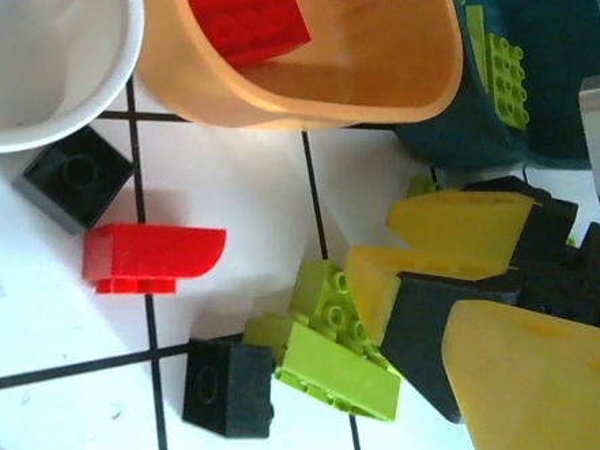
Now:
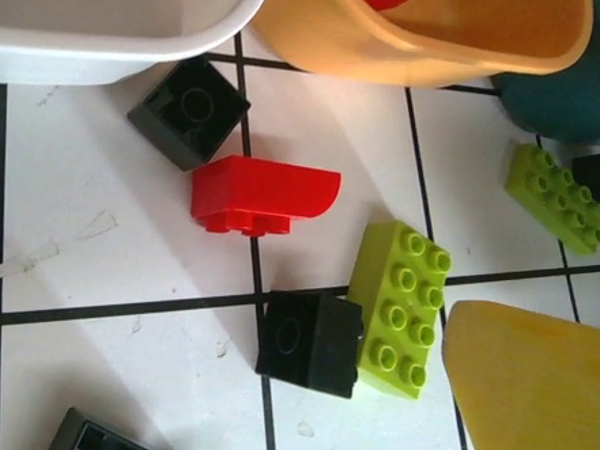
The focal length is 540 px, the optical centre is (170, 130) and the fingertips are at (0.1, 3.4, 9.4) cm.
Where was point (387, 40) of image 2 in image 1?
[258, 105]
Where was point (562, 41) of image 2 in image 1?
[436, 86]
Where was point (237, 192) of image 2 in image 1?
[119, 259]
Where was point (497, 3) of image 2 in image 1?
[383, 45]
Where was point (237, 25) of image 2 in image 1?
[104, 104]
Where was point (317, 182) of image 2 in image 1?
[200, 242]
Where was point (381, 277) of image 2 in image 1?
[295, 319]
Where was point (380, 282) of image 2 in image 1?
[292, 324]
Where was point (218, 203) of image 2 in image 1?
[103, 269]
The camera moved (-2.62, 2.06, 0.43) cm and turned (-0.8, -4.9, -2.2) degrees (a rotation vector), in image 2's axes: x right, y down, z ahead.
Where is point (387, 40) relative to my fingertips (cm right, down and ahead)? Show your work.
Same point in image 1: (258, 105)
Lens distortion: small
With the camera's turn undone = (258, 105) rotated by (0.8, 4.9, 2.2) degrees = (307, 101)
Shift in x = 307 − 387 = -80 px
Pixels from centre = 307 − 170 = 137 px
Depth = (focal length × move right − pixels from centre × move ahead) ÷ shift = (540 × (-2.62) − 137 × 0.43) ÷ (-80) = (-1414.8 − 58.91) ÷ (-80) = -1473.71 ÷ (-80) = 18.4 cm
Right of the camera = (x − centre x) × depth ÷ focal length = (387 − 170) × 18.4 ÷ 540 = 7.4 cm
Down from the camera = (y − centre y) × depth ÷ focal length = (40 − 130) × 18.4 ÷ 540 = -3.1 cm
From the fingertips = (right, down, depth) − fingertips = (7.4, -3.1, 18.4) − (0.1, 3.4, 9.4) = (7.3, -6.5, 9.0) cm
Between the fingers? no
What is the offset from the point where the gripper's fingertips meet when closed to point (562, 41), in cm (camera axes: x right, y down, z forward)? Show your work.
Same point in image 1: (436, 86)
Lens distortion: small
With the camera's turn undone = (436, 86) rotated by (0.8, 4.9, 2.2) degrees = (498, 88)
Shift in x = 498 − 562 = -64 px
Pixels from centre = 498 − 170 = 328 px
Depth = (focal length × move right − pixels from centre × move ahead) ÷ shift = (540 × (-2.62) − 328 × 0.43) ÷ (-64) = (-1414.8 − 141.04) ÷ (-64) = -1555.84 ÷ (-64) = 24.3 cm
Right of the camera ≈ 17.9 cm
Down from the camera ≈ -4.1 cm
From the fingertips = (right, down, depth) − fingertips = (17.9, -4.1, 24.3) − (0.1, 3.4, 9.4) = (17.8, -7.5, 14.9) cm
Between the fingers? no
